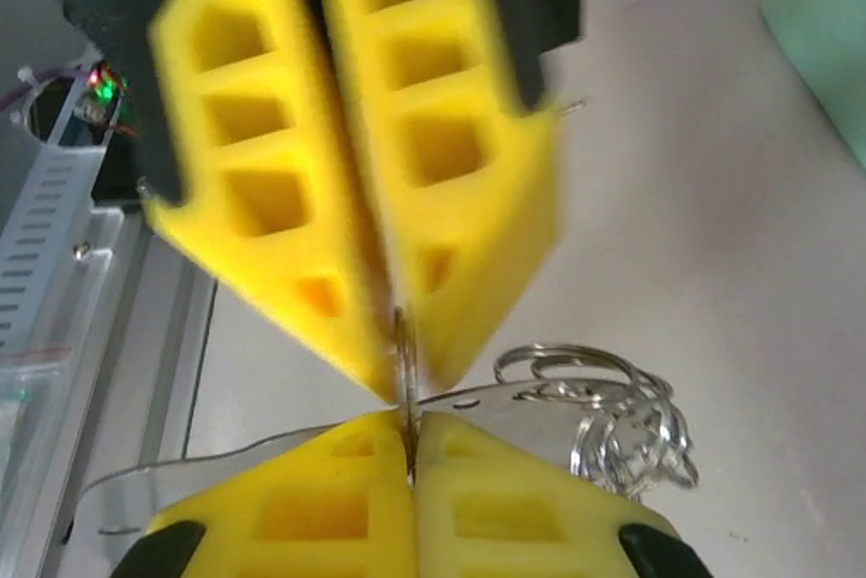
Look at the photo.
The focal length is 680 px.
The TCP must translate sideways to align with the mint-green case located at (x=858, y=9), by 24.2 centimetres to the right.
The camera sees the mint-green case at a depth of 36.1 centimetres.
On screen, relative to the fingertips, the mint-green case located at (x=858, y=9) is higher.
